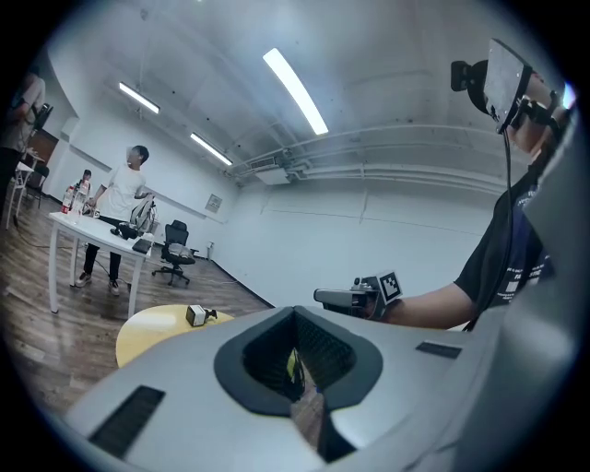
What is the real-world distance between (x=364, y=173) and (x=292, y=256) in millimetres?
2140

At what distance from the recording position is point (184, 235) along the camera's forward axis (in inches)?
102.48

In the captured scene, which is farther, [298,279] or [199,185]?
[199,185]

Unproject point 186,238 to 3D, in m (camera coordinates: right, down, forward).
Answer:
(-2.423, 0.130, 2.629)

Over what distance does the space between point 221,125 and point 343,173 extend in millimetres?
3289

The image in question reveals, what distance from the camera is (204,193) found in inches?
170.15

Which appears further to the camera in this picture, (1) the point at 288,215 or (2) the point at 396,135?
(1) the point at 288,215

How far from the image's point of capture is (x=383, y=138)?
7.210ft

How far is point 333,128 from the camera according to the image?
242.2 cm

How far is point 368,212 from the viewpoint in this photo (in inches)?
95.68

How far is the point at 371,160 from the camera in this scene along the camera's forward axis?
276.5 cm

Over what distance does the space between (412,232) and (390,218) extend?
0.456m

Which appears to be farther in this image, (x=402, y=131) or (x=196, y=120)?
(x=196, y=120)

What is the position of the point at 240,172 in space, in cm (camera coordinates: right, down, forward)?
(-192.3, -205.9, 440.1)

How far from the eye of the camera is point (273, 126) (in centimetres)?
257.2

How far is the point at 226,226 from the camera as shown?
4932mm

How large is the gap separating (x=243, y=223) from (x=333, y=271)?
3.210 metres
